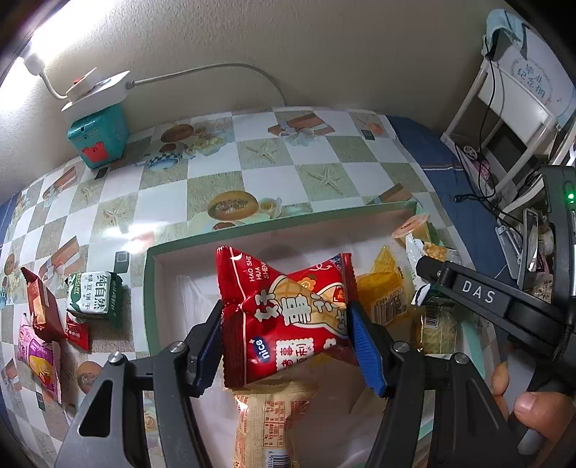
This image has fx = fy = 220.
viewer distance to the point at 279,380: 129 mm
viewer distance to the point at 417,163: 301 mm
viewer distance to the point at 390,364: 66 mm
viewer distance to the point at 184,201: 215 mm
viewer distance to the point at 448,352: 151 mm
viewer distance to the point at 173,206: 211 mm
